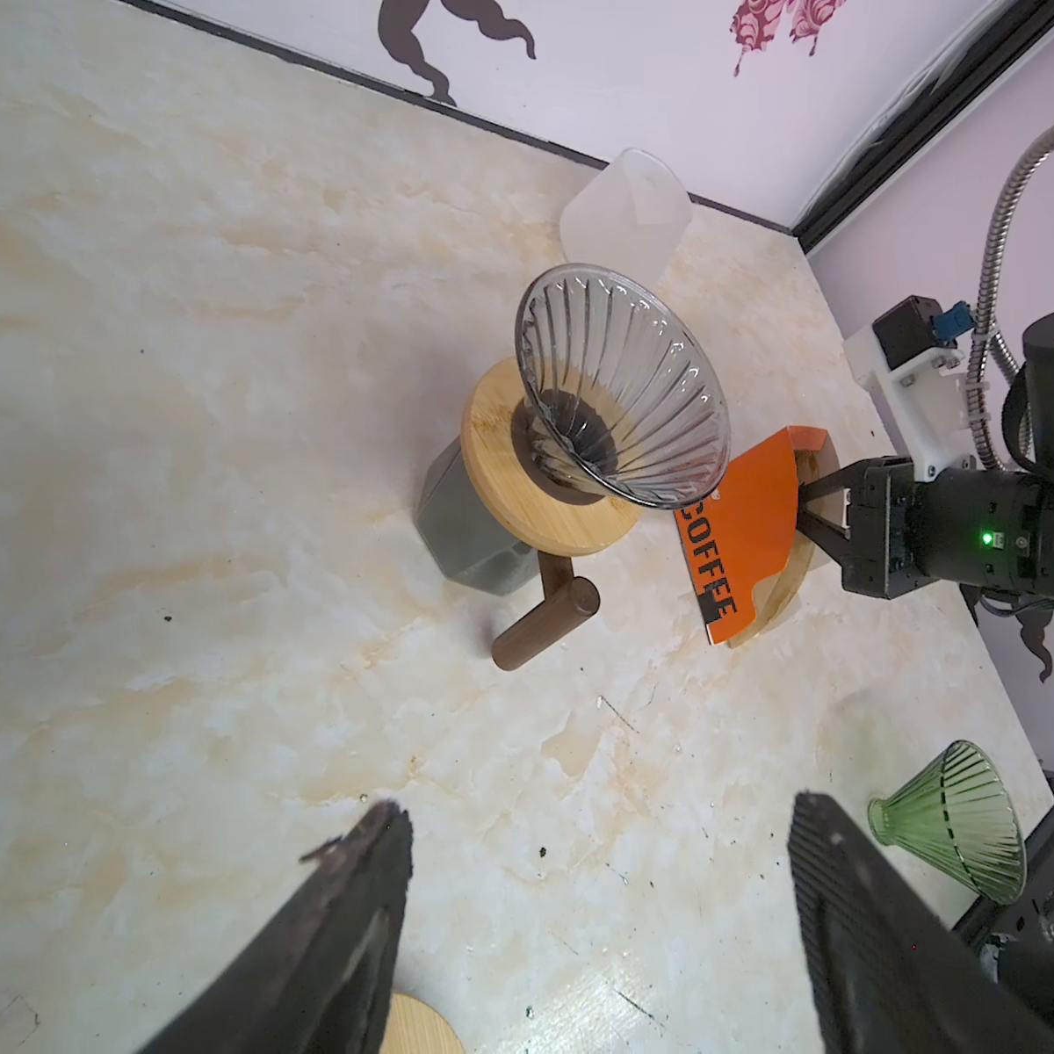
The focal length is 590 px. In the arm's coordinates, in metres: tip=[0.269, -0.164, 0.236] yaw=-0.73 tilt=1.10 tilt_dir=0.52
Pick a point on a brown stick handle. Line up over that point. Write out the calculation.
Brown stick handle: at (545, 619)
Going straight down, the gripper lands at: (327, 868)
Gap right in the picture ≈ 0.066 m
Gap up in the picture ≈ 0.097 m
Picture right, in the arm's axes = (cos(yaw), sin(yaw)) = (cos(-0.73), sin(-0.73)) = (0.745, -0.667)
Picture up, in the arm's axes = (-sin(yaw), cos(yaw)) = (0.667, 0.745)
Move = gap right × picture right + gap up × picture up = 0.066 × (0.745, -0.667) + 0.097 × (0.667, 0.745) = (0.114, 0.028) m
Goal = tip + move = (0.269, -0.164) + (0.114, 0.028) = (0.383, -0.136) m
Length of the move = √(0.114² + 0.028²) = 0.117 m
Lined up to begin with (within 0.02 m)? 0.117 ≥ 0.02, so no
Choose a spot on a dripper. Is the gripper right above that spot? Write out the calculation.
Dripper: at (622, 386)
Going straight down, the gripper lands at: (327, 868)
Gap right in the picture ≈ 0.072 m
Gap up in the picture ≈ 0.189 m
Picture right, in the arm's axes = (cos(yaw), sin(yaw)) = (cos(-0.73), sin(-0.73)) = (0.745, -0.667)
Picture up, in the arm's axes = (-sin(yaw), cos(yaw)) = (0.667, 0.745)
Move = gap right × picture right + gap up × picture up = 0.072 × (0.745, -0.667) + 0.189 × (0.667, 0.745) = (0.180, 0.093) m
Goal = tip + move = (0.269, -0.164) + (0.180, 0.093) = (0.449, -0.071) m
Length of the move = √(0.180² + 0.093²) = 0.203 m
Lined up (within 0.02 m)? 0.203 ≥ 0.02, so no
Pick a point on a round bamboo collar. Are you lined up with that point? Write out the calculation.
Round bamboo collar: at (549, 518)
Going straight down, the gripper lands at: (327, 868)
Gap right in the picture ≈ 0.049 m
Gap up in the picture ≈ 0.127 m
Picture right, in the arm's axes = (cos(yaw), sin(yaw)) = (cos(-0.73), sin(-0.73)) = (0.745, -0.667)
Picture up, in the arm's axes = (-sin(yaw), cos(yaw)) = (0.667, 0.745)
Move = gap right × picture right + gap up × picture up = 0.049 × (0.745, -0.667) + 0.127 × (0.667, 0.745) = (0.121, 0.062) m
Goal = tip + move = (0.269, -0.164) + (0.121, 0.062) = (0.390, -0.102) m
Length of the move = √(0.121² + 0.062²) = 0.136 m
Lined up (within 0.02 m)? 0.136 ≥ 0.02, so no
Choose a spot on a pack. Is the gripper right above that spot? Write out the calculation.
Pack: at (739, 530)
Going straight down, the gripper lands at: (327, 868)
Gap right in the picture ≈ 0.227 m
Gap up in the picture ≈ 0.194 m
Picture right, in the arm's axes = (cos(yaw), sin(yaw)) = (cos(-0.73), sin(-0.73)) = (0.745, -0.667)
Picture up, in the arm's axes = (-sin(yaw), cos(yaw)) = (0.667, 0.745)
Move = gap right × picture right + gap up × picture up = 0.227 × (0.745, -0.667) + 0.194 × (0.667, 0.745) = (0.299, -0.007) m
Goal = tip + move = (0.269, -0.164) + (0.299, -0.007) = (0.568, -0.171) m
Length of the move = √(0.299² + (-0.007)²) = 0.299 m
Lined up (within 0.02 m)? 0.299 ≥ 0.02, so no
